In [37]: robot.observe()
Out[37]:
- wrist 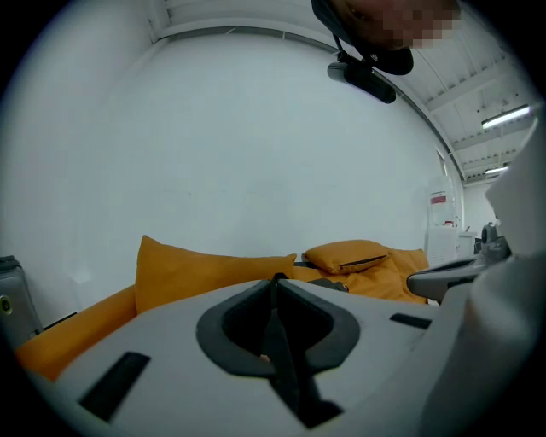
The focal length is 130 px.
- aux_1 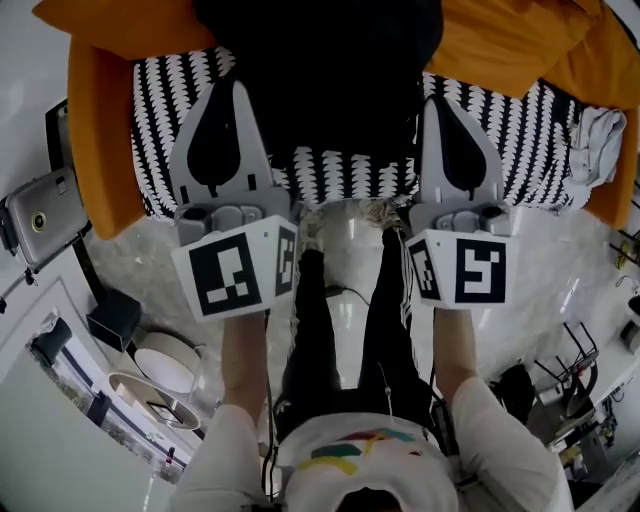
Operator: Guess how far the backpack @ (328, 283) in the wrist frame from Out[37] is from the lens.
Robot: Looks like 293 mm.
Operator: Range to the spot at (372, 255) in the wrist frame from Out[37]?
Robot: That's 431 mm.
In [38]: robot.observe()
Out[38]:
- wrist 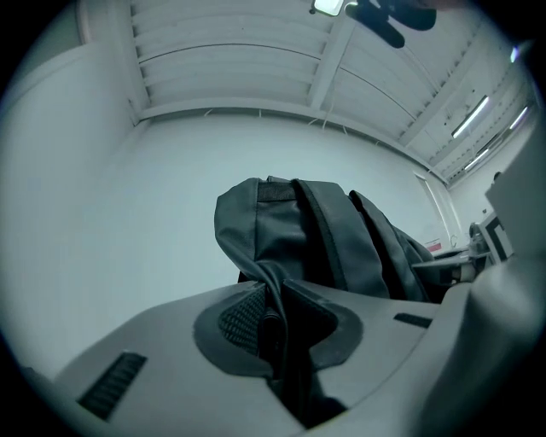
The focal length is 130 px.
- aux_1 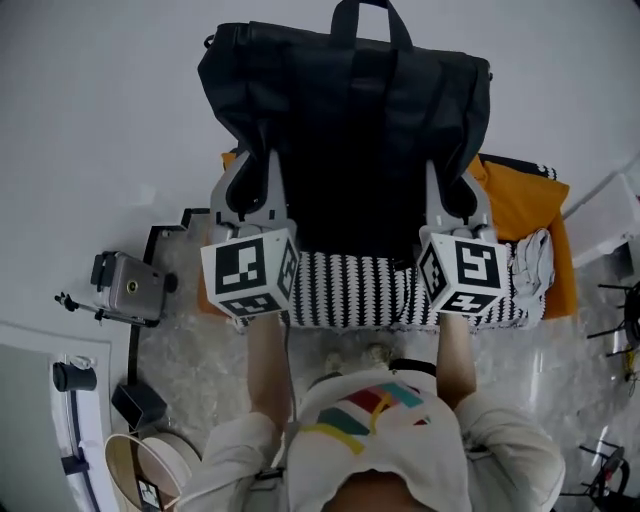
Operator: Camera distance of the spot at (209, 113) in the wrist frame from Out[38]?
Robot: The depth is 1082 mm.
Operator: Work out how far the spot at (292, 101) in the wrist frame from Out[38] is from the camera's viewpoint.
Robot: Close to 1081 mm.
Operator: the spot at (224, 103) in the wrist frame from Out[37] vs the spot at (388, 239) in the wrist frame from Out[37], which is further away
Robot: The spot at (388, 239) in the wrist frame from Out[37], it's more distant.
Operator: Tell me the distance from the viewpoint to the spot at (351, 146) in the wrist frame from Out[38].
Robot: Its depth is about 1269 mm.
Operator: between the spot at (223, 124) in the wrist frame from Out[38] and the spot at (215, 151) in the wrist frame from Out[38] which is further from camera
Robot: It's the spot at (223, 124) in the wrist frame from Out[38].
